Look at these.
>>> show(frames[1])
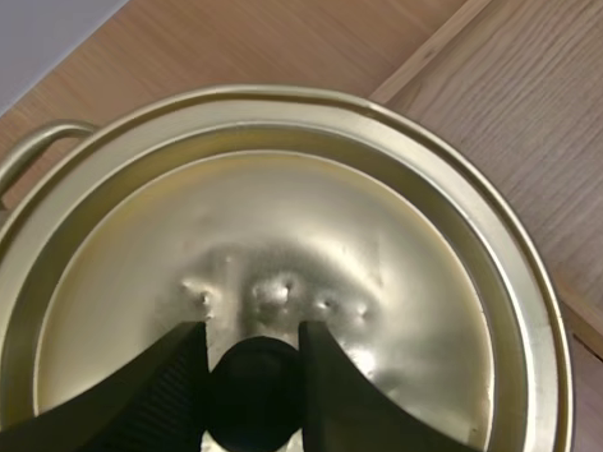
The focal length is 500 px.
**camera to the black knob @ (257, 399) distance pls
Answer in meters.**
The camera is separated from the black knob @ (257, 399) by 0.119 m.

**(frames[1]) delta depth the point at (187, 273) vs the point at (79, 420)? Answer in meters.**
The distance from the camera to the point at (187, 273) exceeds that to the point at (79, 420) by 0.074 m.

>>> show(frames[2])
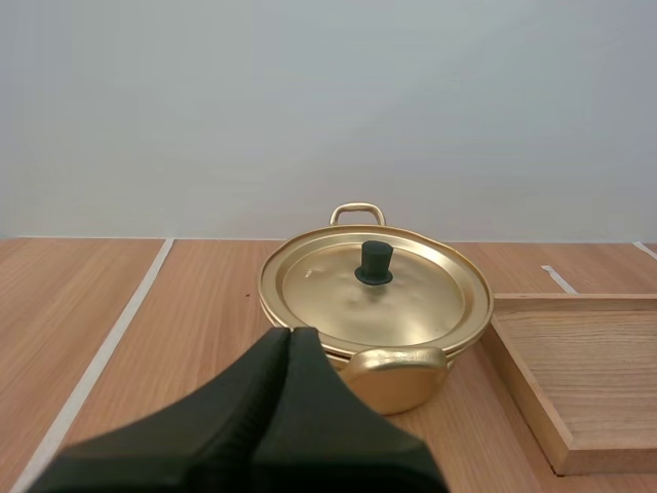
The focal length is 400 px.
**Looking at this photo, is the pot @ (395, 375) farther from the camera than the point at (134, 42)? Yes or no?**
No.

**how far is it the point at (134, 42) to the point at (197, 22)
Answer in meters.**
As the crow flies, the point at (134, 42) to the point at (197, 22) is 0.066 m.

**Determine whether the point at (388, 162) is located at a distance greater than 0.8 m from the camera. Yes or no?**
No.

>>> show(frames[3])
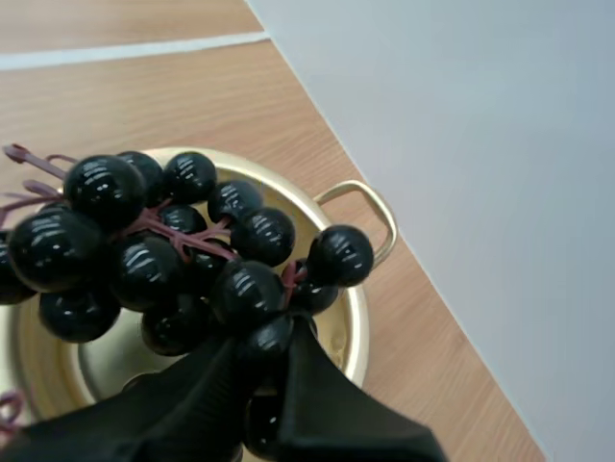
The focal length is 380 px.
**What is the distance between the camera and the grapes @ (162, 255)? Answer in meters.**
The grapes @ (162, 255) are at a depth of 0.108 m.

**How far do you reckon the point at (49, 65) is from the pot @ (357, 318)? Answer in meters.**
From the point at (49, 65) to the pot @ (357, 318) it is 0.258 m.

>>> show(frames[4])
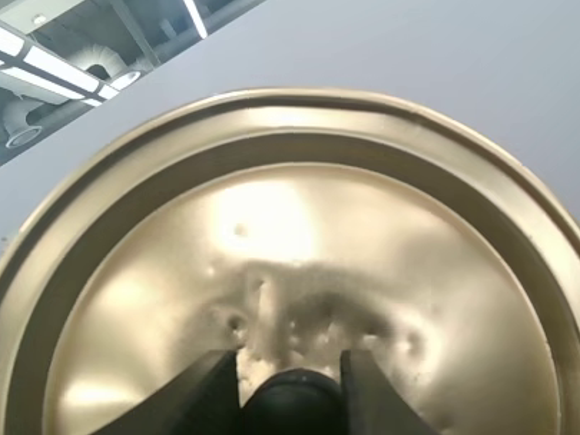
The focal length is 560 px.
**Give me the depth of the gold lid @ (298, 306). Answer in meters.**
Seen from the camera, the gold lid @ (298, 306) lies at a depth of 0.148 m.

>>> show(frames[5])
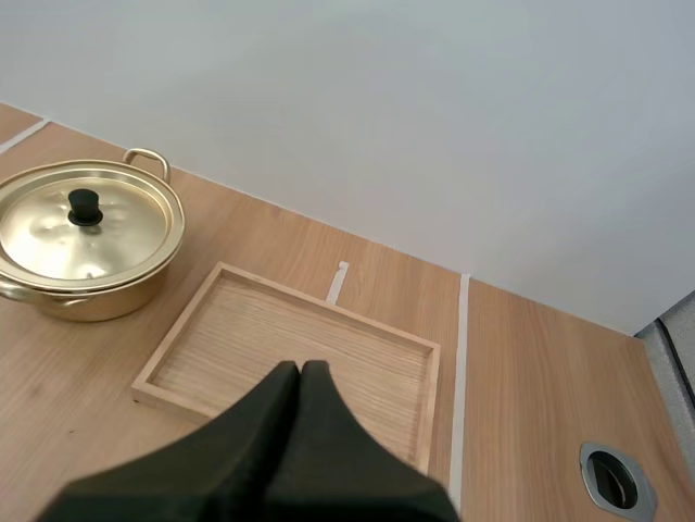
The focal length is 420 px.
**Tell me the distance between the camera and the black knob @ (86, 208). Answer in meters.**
In this image, the depth of the black knob @ (86, 208) is roughly 0.367 m.

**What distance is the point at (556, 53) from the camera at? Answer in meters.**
The distance from the camera to the point at (556, 53) is 0.382 m.

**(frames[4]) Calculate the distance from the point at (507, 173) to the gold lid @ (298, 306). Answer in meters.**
Taking depth into account, the point at (507, 173) and the gold lid @ (298, 306) are 0.064 m apart.

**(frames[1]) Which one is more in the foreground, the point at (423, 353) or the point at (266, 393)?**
Measured from the camera, the closer of the point at (423, 353) and the point at (266, 393) is the point at (266, 393).

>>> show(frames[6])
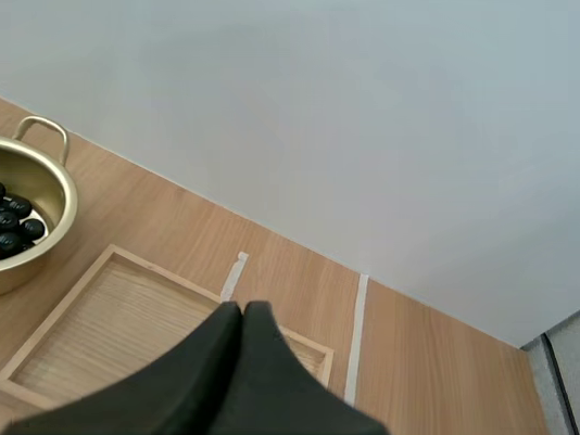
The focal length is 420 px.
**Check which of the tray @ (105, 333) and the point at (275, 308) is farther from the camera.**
For the tray @ (105, 333) versus the point at (275, 308), the deeper object is the point at (275, 308).

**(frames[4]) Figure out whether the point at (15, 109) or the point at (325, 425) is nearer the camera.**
Comparing the point at (325, 425) and the point at (15, 109), the smaller distance from the camera belongs to the point at (325, 425).

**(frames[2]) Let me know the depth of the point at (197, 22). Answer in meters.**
From the lens, the point at (197, 22) is about 0.384 m away.

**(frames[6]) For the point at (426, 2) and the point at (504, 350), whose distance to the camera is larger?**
Comparing the point at (426, 2) with the point at (504, 350), the object at greater depth is the point at (504, 350).

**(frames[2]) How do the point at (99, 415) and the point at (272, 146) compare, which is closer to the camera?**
Out of the point at (99, 415) and the point at (272, 146), closest to the camera is the point at (99, 415).

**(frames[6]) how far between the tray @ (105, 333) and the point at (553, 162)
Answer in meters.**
Between the tray @ (105, 333) and the point at (553, 162), the distance is 0.469 m.

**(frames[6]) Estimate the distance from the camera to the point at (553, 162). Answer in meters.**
From the lens, the point at (553, 162) is about 0.426 m away.

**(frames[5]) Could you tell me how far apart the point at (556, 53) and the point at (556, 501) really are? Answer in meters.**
The real-world distance between the point at (556, 53) and the point at (556, 501) is approximately 0.421 m.

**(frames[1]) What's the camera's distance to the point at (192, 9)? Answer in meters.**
From where the picture was taken, the point at (192, 9) is about 0.278 m away.

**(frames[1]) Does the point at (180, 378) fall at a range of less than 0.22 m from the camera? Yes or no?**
Yes.

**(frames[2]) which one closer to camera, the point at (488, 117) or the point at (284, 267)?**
In the depth comparison of the point at (488, 117) and the point at (284, 267), the closer one is the point at (284, 267).

